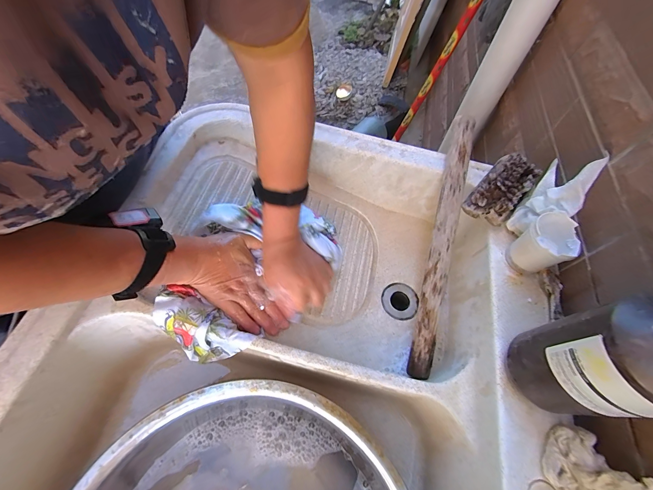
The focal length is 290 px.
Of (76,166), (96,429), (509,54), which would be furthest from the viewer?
(509,54)

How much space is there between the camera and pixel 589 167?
348mm

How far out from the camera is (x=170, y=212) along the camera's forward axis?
431 millimetres

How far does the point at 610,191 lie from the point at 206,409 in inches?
23.50

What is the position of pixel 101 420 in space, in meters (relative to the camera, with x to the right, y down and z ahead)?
(-0.309, 0.241, 0.403)

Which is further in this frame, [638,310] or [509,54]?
[509,54]

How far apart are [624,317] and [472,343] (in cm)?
20.2

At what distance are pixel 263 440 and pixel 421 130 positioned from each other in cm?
169.9

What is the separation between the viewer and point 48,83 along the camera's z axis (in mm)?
143

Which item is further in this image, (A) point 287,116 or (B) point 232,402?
(B) point 232,402

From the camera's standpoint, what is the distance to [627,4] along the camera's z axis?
15.49 inches

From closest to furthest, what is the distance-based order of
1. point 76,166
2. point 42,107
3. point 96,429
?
point 42,107 < point 76,166 < point 96,429

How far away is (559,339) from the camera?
0.259 metres

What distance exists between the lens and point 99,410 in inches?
15.65

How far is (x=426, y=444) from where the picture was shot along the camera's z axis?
436 millimetres

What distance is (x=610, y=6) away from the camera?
42.2 cm

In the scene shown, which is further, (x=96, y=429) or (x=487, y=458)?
(x=96, y=429)

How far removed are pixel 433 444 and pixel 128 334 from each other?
451mm

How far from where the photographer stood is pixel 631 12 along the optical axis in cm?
38.5

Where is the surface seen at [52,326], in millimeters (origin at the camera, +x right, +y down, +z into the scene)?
(-292, 87, 312)

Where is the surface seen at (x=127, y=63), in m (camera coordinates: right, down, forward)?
(-0.124, -0.114, 0.183)

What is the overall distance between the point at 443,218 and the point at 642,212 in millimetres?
202

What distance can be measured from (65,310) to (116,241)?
122 millimetres
